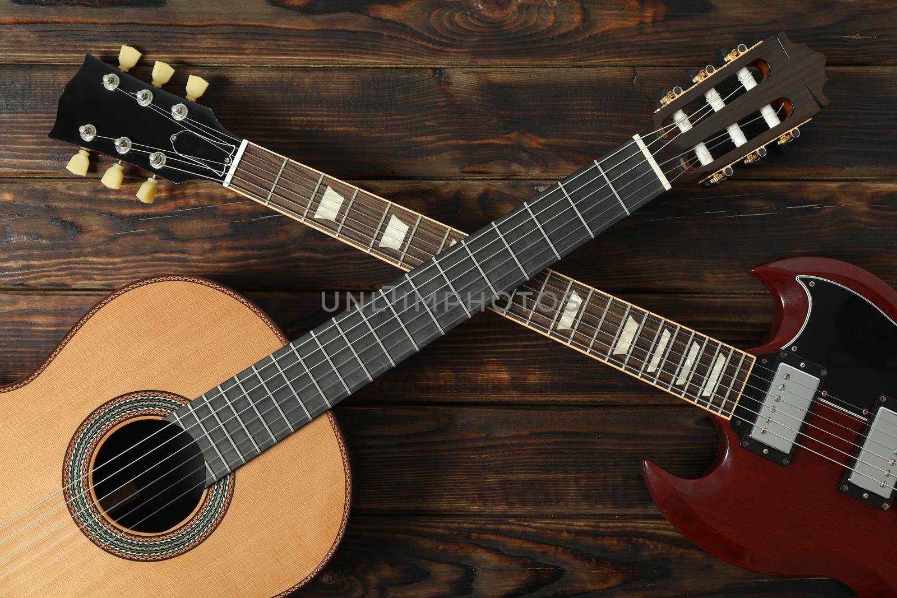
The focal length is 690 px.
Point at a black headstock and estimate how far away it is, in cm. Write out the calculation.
Pixel: (143, 125)
Edges: (62, 94), (232, 161)
Apparent span = sqrt((232 - 62)^2 + (161 - 94)^2) = 183 px
Actual span: about 13.8 cm
Distance = focal length * actual span / apparent span = 690 * 13.8 / 183 = 52.0 cm
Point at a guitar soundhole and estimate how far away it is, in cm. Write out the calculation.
Pixel: (148, 476)
Edges: (121, 426), (175, 526)
Apparent span = sqrt((175 - 121)^2 + (526 - 426)^2) = 114 px
Actual span: about 9.2 cm
Distance = focal length * actual span / apparent span = 690 * 9.2 / 114 = 55.7 cm
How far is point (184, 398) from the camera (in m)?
0.531
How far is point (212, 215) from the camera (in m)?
0.603
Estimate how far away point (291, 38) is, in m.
0.598
